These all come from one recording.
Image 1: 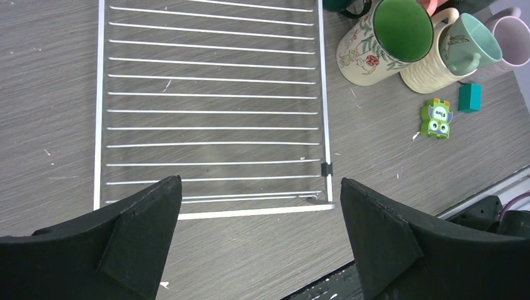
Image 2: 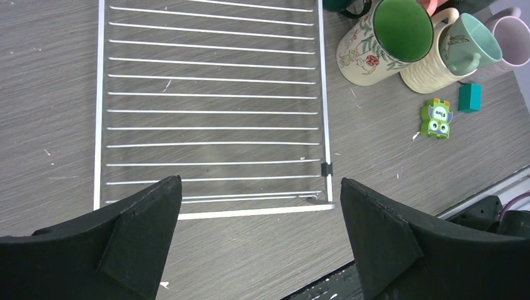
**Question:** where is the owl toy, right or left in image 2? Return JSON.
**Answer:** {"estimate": "right"}

